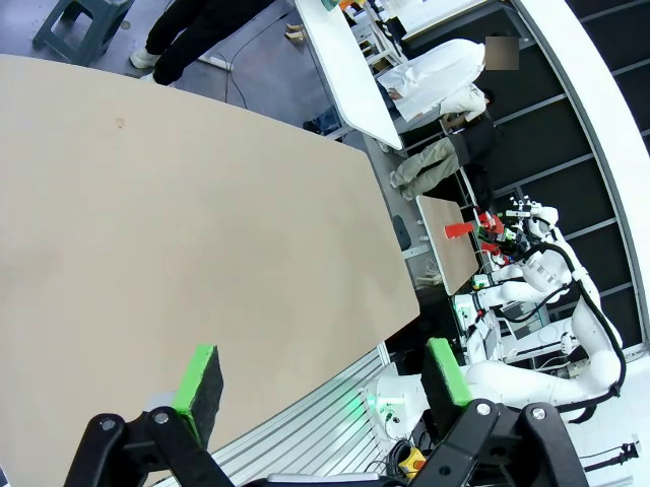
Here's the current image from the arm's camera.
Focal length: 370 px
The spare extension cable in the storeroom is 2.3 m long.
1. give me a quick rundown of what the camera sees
A large, mostly bare beige tabletop fills the left and centre, with black gripper fingers with green pads at the bottom edge. White robot arms are on the right, and a few people are around the tables towards the top. The view is tilted, with grey flooring and dark panels in the background.
2. Distance of the beige worktop near (183,203) from the lens?
538 millimetres
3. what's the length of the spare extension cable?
2.3 m
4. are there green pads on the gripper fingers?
Yes, on both fingers.
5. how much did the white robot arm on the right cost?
Can't tell the arm's price from a photo.
